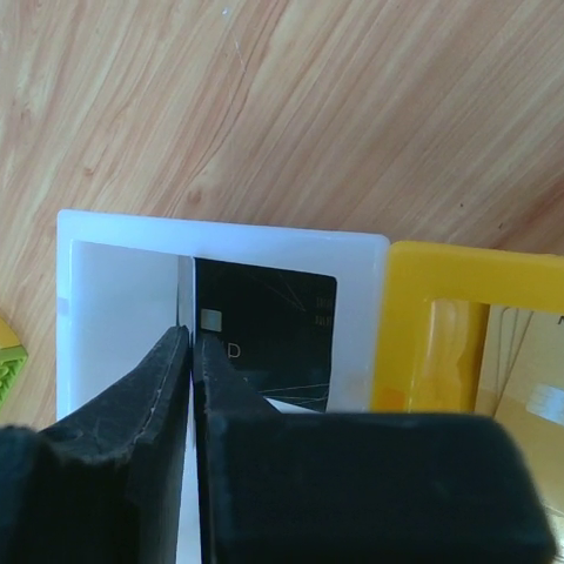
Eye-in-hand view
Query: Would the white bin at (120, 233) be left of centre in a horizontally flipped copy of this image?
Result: no
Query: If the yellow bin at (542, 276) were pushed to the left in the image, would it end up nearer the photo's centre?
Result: yes
